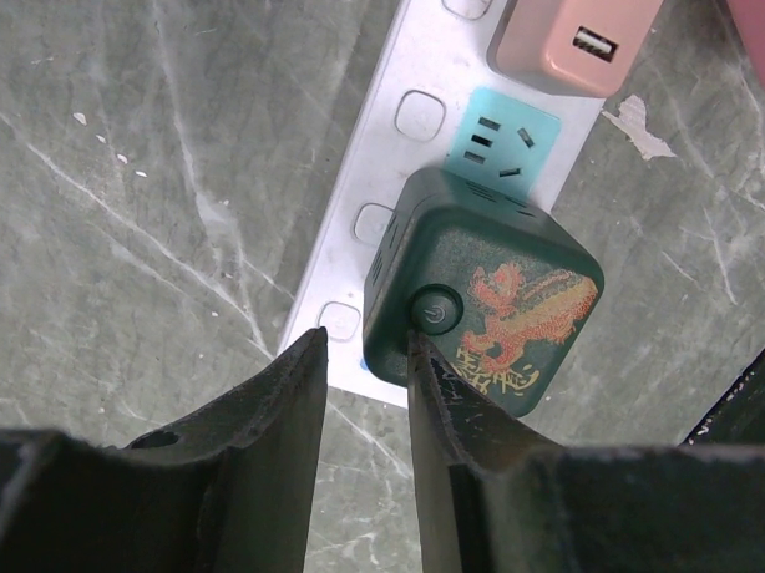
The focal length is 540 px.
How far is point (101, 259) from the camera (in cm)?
23.1
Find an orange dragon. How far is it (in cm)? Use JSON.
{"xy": [535, 310], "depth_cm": 15.0}
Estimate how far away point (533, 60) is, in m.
0.141
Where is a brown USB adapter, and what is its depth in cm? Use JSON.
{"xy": [578, 19], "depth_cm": 13.4}
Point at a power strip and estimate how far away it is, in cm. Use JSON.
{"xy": [431, 69], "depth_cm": 18.0}
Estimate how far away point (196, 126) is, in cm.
21.3
